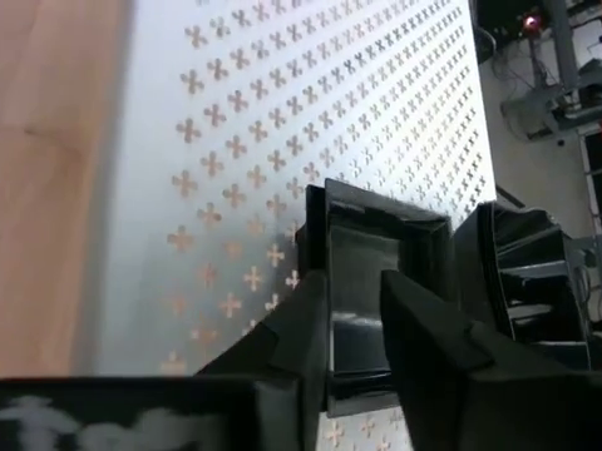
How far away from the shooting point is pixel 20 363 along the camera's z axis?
0.20 metres

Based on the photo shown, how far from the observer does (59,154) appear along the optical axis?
9.25 inches

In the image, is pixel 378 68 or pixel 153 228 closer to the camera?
pixel 153 228

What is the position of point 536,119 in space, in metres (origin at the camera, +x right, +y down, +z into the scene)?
(1.932, -0.871, 3.240)

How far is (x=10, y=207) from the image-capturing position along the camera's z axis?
215mm

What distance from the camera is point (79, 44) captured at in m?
0.26

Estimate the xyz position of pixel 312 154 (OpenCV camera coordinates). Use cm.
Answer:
(0.5, -2.6, 14.9)

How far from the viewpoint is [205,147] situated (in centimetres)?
12.0

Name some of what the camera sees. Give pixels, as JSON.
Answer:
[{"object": "small square plate", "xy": [378, 256]}]

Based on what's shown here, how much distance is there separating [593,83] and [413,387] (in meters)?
3.71

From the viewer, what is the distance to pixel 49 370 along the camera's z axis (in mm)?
211

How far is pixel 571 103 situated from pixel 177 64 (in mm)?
3893

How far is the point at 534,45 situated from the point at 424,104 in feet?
12.19

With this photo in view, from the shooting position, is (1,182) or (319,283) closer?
(319,283)

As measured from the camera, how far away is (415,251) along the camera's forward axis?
15.1cm

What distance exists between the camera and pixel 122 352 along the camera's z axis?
0.09 m

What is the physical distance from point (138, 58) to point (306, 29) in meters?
0.07

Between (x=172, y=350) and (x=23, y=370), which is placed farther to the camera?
(x=23, y=370)
